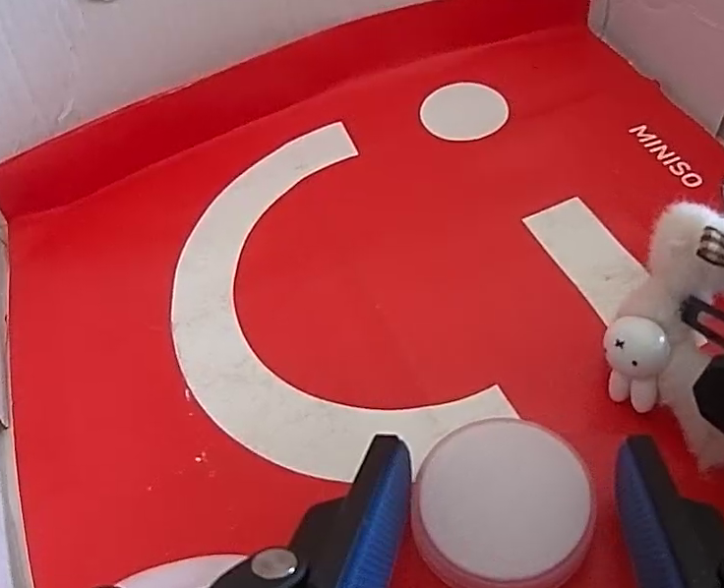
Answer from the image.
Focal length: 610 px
> How far is pixel (x=102, y=396) from me, looking through this camera? I need it in cm. Tell me briefly.
16.1 cm.
> how far away is pixel (x=289, y=13) from the camera in this shot
I need it in cm. Answer in a sentence.
I'd say 19.6 cm.
> I want to know how far pixel (x=718, y=41) is from the camera. I need it in cm. Answer in a sentence.
Pixel (x=718, y=41) sits about 17.4 cm away.
> How far back from the lens is pixel (x=375, y=479)? I need it in cm. Tell me briefly.
Around 10.3 cm.
> Would you say pixel (x=211, y=568) lies more than 8.2 cm from where the camera is? (Y/N)
Y.
> How far is pixel (x=102, y=51) located from pixel (x=718, y=41)? I need it in cm. Answer in a sentence.
They're about 21.5 cm apart.
> Work out whether pixel (x=666, y=86) or pixel (x=102, y=51) is the more distant one. Tell me briefly.
Pixel (x=666, y=86), by depth.
